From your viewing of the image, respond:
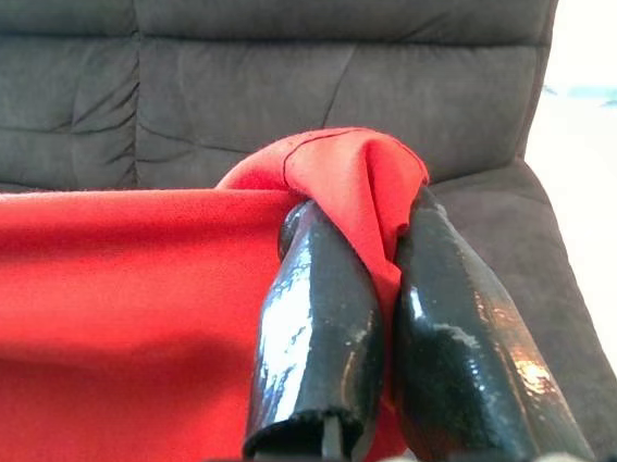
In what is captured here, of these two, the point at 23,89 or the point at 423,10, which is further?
the point at 23,89

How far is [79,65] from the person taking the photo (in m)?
0.848

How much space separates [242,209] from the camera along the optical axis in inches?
3.64

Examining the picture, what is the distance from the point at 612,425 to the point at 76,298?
39.5 cm

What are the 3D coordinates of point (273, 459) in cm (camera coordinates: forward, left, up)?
(6.0, 0.5, -3.1)

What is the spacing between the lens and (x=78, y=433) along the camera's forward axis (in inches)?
4.07

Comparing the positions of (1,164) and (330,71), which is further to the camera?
(1,164)

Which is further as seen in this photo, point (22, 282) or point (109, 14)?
point (109, 14)

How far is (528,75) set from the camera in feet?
2.096

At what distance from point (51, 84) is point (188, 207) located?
3.158 ft

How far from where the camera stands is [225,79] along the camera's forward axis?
2.431ft

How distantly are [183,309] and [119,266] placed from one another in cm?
1.8

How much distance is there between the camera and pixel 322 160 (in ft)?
0.245

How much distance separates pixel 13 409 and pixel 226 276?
6.2cm

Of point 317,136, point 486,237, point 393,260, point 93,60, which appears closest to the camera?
point 393,260

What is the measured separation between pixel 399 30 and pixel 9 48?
79.3 centimetres

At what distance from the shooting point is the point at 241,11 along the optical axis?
0.688m

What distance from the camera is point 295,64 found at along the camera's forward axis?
2.292 ft

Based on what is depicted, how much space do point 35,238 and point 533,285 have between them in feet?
1.564

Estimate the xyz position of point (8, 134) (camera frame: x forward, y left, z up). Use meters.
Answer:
(0.908, 0.633, 0.204)

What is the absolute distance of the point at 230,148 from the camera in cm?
76.4

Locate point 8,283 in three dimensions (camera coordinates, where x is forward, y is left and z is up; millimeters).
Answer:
(96, 66, -12)

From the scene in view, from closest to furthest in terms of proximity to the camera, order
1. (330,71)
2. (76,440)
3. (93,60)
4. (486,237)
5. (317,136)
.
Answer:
(317,136) < (76,440) < (486,237) < (330,71) < (93,60)
